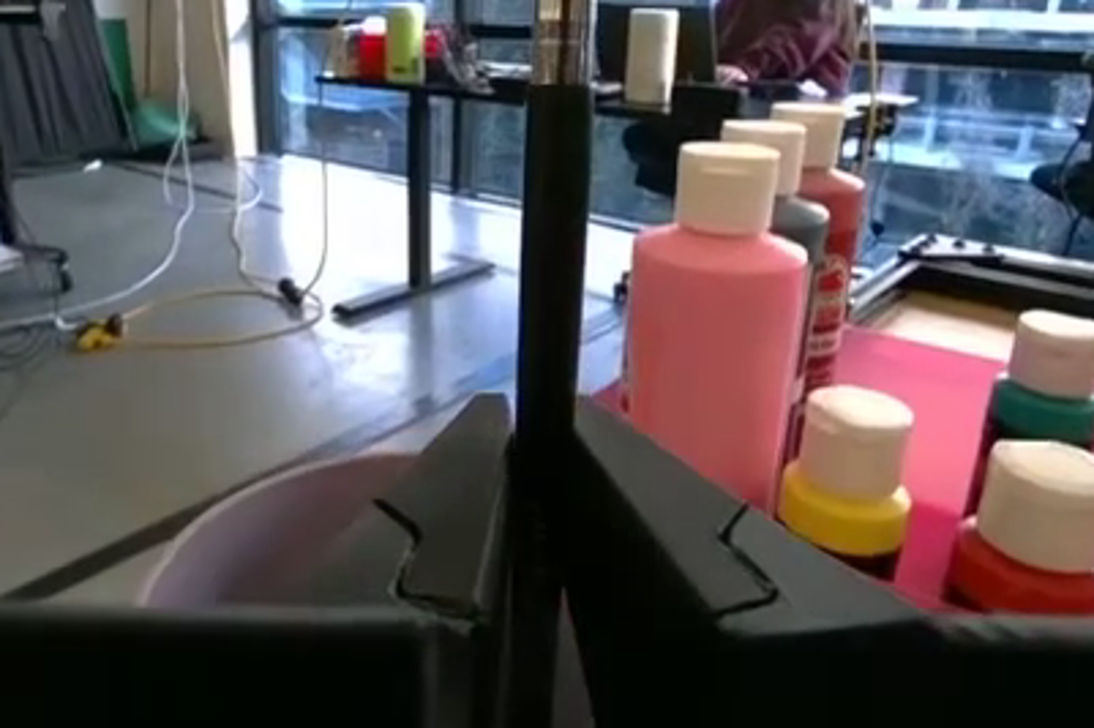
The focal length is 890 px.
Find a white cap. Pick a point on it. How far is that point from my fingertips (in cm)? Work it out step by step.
Where the fingertips would meet: pixel (526, 433), depth ≈ 11.0 cm
White cap: pixel (1051, 489), depth ≈ 20.2 cm
Forward = object depth - fingertip depth = 20.2 - 11.0 = 9.2 cm
Right of the fingertips ≈ 13.0 cm
Down from the fingertips ≈ 3.0 cm
Straight-line distance = √(forward² + right² + down²) = √(9.2² + 13.0² + 3.0²) = 16.2 cm
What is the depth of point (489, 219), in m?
4.05
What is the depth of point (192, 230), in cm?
382.2
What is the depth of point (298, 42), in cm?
480.0
